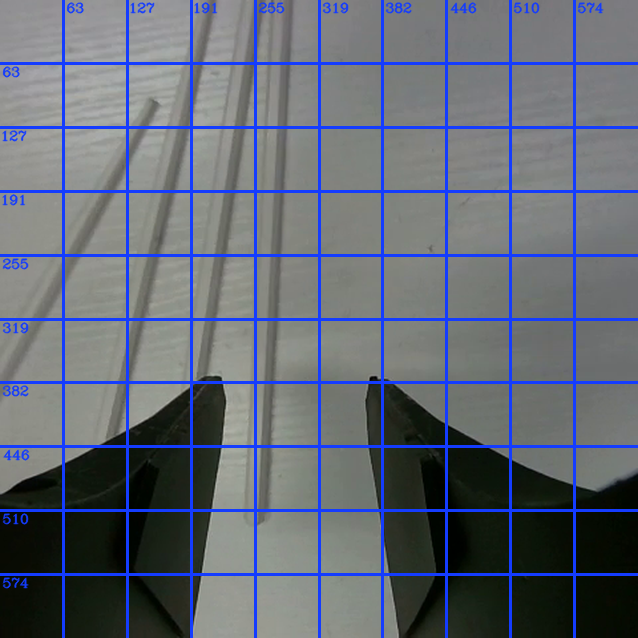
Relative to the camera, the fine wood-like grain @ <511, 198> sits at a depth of 0.168 m.
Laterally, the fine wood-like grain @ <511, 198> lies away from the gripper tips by 0.070 m to the right.
